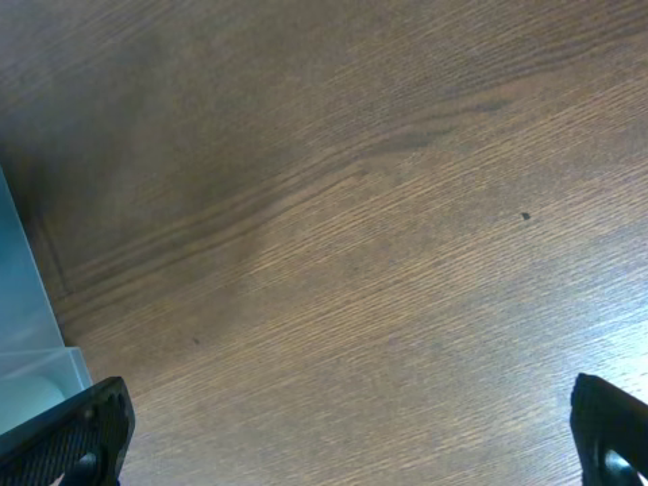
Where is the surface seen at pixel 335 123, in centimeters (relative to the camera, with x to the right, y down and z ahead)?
(0.8, -8.0, 29.5)

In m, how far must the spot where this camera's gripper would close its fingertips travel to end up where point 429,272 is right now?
0.193

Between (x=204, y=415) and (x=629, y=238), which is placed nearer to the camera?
(x=629, y=238)

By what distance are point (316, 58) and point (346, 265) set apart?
0.469 ft

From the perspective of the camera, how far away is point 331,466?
0.283 meters

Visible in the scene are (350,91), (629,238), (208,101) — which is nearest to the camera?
(629,238)

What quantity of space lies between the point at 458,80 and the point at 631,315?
17.8cm

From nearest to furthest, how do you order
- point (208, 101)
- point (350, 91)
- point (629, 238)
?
1. point (629, 238)
2. point (350, 91)
3. point (208, 101)

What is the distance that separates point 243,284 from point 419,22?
0.211m

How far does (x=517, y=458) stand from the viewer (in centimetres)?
25.9

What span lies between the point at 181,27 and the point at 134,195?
12.8cm

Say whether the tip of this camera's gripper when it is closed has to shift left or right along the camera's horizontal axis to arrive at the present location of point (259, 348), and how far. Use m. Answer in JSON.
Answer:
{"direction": "left", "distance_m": 0.047}

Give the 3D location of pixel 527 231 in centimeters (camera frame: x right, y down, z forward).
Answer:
(12.5, -0.7, 26.5)

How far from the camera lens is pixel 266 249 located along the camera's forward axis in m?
0.300

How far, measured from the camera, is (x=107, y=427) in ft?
0.296

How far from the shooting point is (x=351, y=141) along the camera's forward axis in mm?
292

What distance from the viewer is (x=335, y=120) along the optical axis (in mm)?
295

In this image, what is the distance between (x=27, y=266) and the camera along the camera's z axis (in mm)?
330

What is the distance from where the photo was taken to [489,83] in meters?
0.275

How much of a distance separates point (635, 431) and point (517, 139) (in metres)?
0.228

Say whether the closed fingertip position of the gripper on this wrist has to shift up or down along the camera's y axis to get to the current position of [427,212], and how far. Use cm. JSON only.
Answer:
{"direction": "up", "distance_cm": 5.4}

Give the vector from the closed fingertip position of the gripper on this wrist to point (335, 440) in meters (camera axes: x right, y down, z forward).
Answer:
(0.004, 0.093, 0.188)

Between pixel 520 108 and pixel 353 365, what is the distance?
0.195 m

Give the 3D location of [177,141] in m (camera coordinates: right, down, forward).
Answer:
(-0.105, -0.073, 0.319)

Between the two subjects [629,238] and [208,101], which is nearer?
[629,238]

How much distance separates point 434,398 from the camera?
0.271 metres
